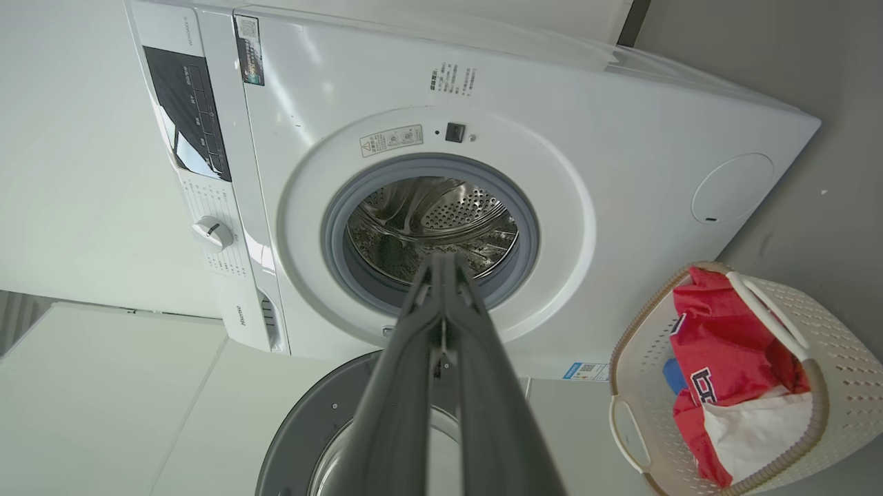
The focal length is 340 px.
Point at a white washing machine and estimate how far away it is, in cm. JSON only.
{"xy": [390, 136], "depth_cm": 41.6}
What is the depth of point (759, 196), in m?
0.457
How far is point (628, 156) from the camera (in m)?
0.414
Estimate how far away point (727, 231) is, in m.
0.496
